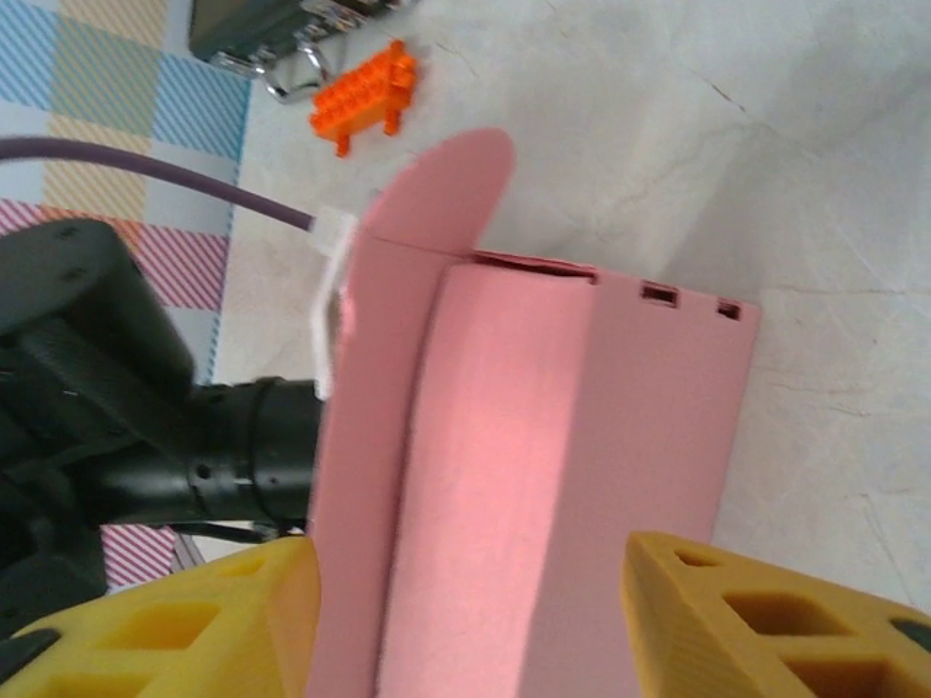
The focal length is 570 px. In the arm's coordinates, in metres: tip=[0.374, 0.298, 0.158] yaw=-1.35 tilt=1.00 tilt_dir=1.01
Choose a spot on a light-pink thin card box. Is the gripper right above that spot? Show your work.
Light-pink thin card box: at (531, 410)
Where the gripper would land: (786, 504)
Error right in the picture ~ -0.019 m
Error up in the picture ~ 0.028 m
Picture right, in the arm's axes = (cos(yaw), sin(yaw)) = (cos(-1.35), sin(-1.35)) = (0.219, -0.976)
Picture up, in the arm's axes = (-sin(yaw), cos(yaw)) = (0.976, 0.219)
Move = error right * picture right + error up * picture up = -0.019 * (0.219, -0.976) + 0.028 * (0.976, 0.219) = (0.023, 0.025) m
Target = tip + move = (0.374, 0.298) + (0.023, 0.025) = (0.397, 0.323) m
Distance to move = sqrt(0.023**2 + 0.025**2) = 0.034 m
Lined up (within 0.02 m)? 0.034 >= 0.02, so no
